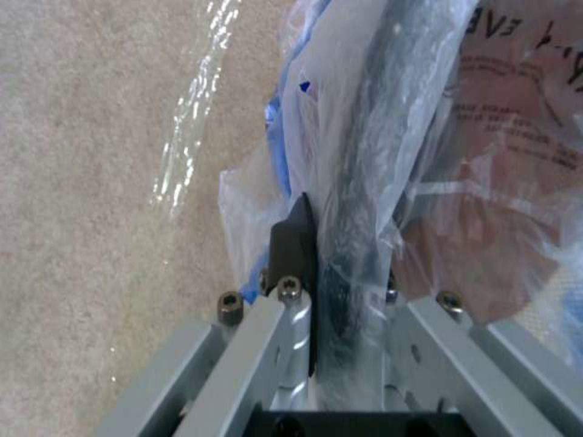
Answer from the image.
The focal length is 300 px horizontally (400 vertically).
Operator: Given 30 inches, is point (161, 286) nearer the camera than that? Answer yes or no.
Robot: yes
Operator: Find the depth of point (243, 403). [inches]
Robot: 2.5
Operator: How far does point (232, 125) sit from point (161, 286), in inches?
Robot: 6.5
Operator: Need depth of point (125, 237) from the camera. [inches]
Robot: 13.2
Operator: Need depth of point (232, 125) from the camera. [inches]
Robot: 12.8
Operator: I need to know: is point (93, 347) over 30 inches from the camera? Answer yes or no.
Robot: no
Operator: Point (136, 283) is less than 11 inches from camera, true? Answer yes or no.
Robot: no
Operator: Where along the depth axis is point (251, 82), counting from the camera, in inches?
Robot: 12.5
